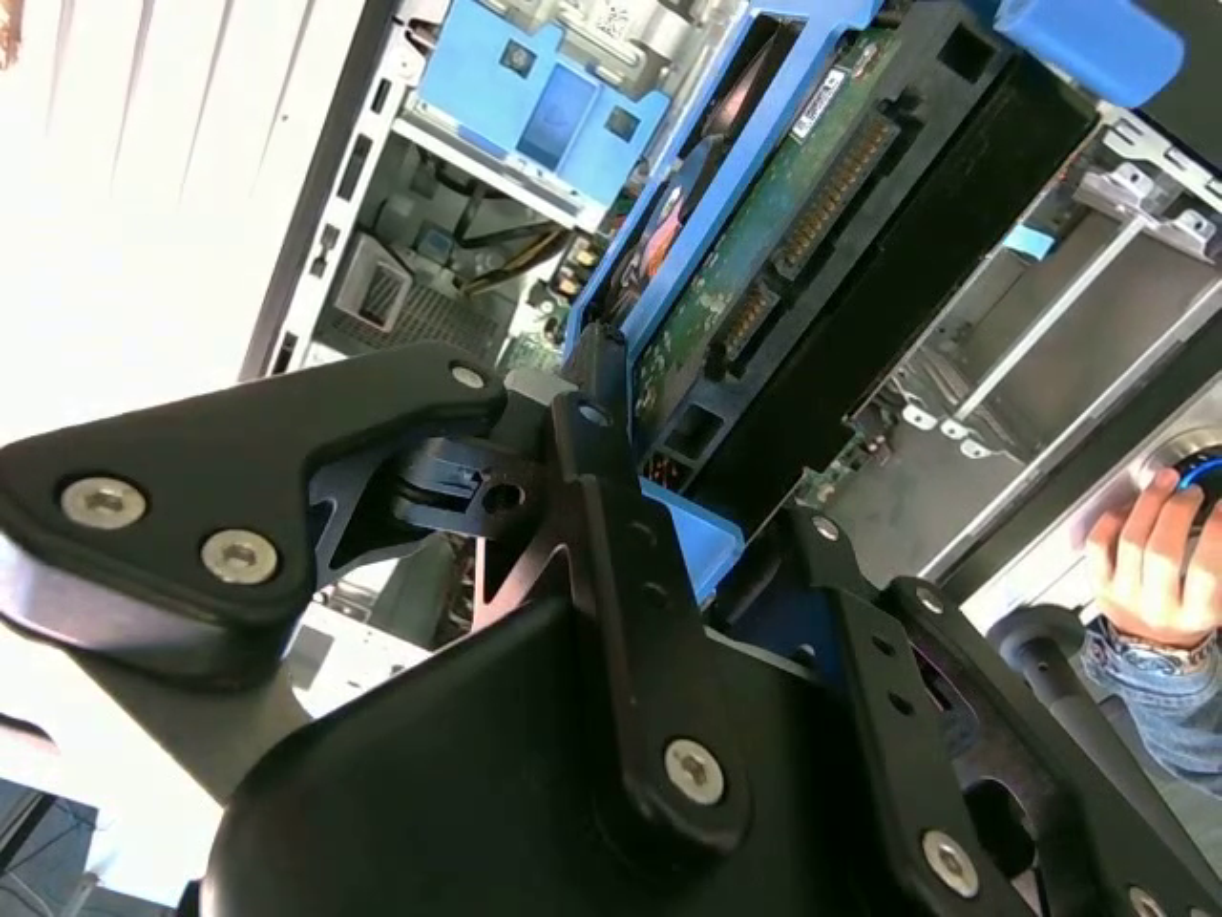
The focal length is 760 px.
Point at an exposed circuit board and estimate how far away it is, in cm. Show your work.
Pixel: (829, 142)
Opposite edges: (648, 426), (899, 42)
Span in the image = sqrt((899 - 648)^2 + (426 - 42)^2) = 459 px
Real span ≈ 6.7 cm
Depth = focal length * real span / span in the image = 760 * 6.7 / 459 = 11.1 cm
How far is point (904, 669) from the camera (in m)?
0.095
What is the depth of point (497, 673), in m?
0.074
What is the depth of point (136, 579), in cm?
6.2
